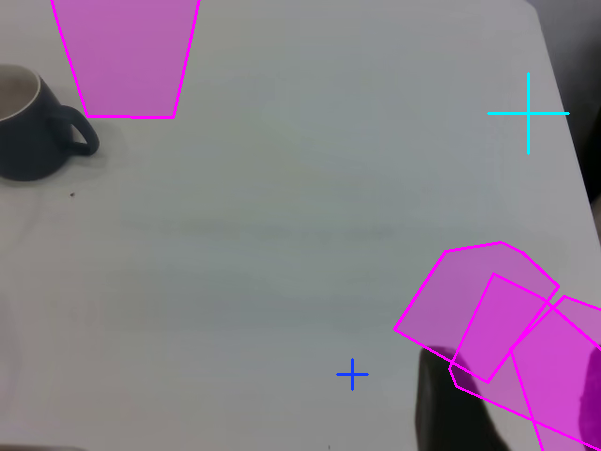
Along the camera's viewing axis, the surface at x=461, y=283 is 51.7 centimetres out.
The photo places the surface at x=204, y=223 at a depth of 55.3 centimetres.
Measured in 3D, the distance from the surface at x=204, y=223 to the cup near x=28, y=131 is 18.0 centimetres.
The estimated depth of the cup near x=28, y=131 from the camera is 52.9 centimetres.
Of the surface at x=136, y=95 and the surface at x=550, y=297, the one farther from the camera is the surface at x=136, y=95.
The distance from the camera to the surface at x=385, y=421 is 45.4 centimetres.
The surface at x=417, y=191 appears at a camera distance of 57.0 centimetres.
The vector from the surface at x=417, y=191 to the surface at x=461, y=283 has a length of 10.5 centimetres.
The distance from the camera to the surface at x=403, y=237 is 54.3 centimetres.
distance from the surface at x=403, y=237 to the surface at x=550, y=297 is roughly 13.8 centimetres
